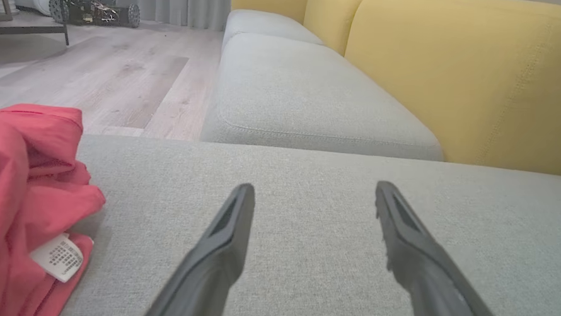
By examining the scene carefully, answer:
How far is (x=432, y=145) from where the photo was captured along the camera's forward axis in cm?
70.2

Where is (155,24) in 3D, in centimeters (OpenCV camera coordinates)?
(-126.6, -136.2, 328.2)

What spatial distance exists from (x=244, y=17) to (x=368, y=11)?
1051mm

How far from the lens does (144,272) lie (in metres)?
0.248

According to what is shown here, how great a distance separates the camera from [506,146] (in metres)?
0.638

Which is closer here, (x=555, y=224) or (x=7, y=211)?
(x=7, y=211)

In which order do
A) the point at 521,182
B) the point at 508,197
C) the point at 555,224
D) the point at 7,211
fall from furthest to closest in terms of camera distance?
the point at 521,182, the point at 508,197, the point at 555,224, the point at 7,211

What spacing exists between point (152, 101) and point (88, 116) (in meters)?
0.298

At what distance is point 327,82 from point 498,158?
0.475m

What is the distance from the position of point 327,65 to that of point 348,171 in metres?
0.755

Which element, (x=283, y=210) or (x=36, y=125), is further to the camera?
(x=283, y=210)

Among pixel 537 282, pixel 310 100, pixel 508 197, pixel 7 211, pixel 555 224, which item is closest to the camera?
pixel 7 211

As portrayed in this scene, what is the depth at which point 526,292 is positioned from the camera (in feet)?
0.861

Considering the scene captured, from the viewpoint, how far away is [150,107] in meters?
1.446

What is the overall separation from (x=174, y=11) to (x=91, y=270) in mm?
3695

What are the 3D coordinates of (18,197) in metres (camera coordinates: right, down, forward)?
(-0.152, 0.023, 0.189)

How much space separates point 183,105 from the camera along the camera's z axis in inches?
60.42

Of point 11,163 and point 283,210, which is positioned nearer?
point 11,163

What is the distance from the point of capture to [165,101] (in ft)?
5.044

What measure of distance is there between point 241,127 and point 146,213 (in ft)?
1.123

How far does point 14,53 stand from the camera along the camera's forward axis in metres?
1.825

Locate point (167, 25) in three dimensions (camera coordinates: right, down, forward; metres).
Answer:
(-1.165, -1.375, 3.335)

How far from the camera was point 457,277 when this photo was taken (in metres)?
0.063
